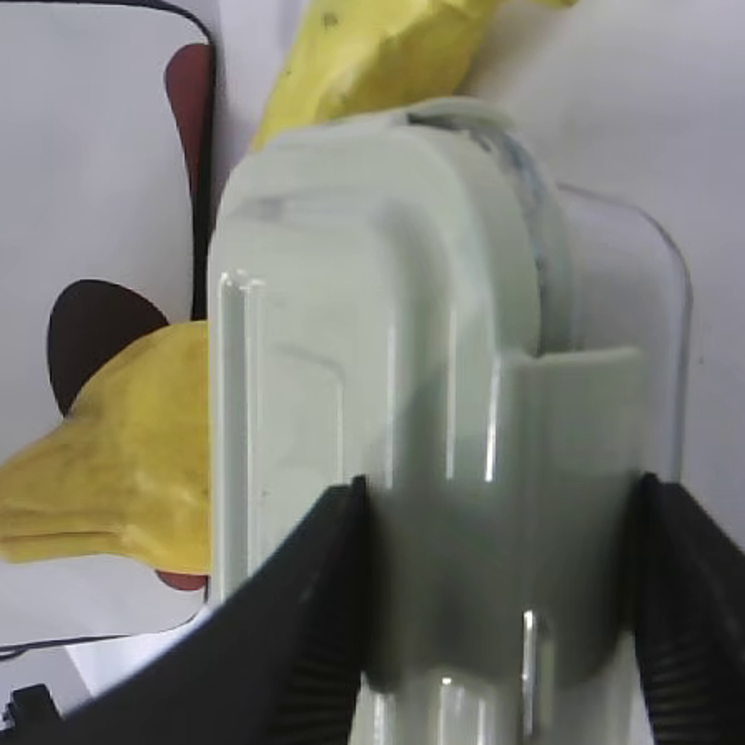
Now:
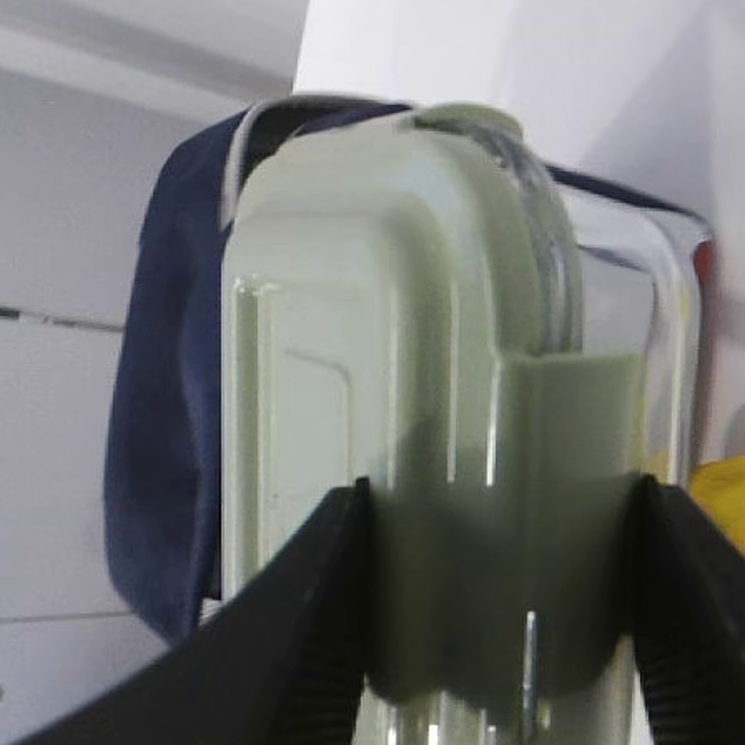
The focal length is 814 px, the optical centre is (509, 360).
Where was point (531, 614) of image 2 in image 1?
moved
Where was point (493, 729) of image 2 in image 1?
moved
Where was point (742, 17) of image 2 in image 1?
out of view
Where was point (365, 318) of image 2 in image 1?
moved
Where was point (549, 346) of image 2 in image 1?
moved
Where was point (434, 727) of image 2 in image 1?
moved
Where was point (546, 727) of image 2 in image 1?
moved
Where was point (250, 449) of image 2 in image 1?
moved
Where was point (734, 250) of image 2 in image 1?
[227, 48]
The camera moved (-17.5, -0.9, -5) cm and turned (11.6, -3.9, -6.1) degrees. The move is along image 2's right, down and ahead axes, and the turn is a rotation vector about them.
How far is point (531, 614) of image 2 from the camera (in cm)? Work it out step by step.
Match in image 1: it moved, so can't triangulate
Estimated depth ≈ 9.9 cm
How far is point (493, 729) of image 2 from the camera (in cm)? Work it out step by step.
Match in image 1: it moved, so can't triangulate
Estimated depth ≈ 10.3 cm
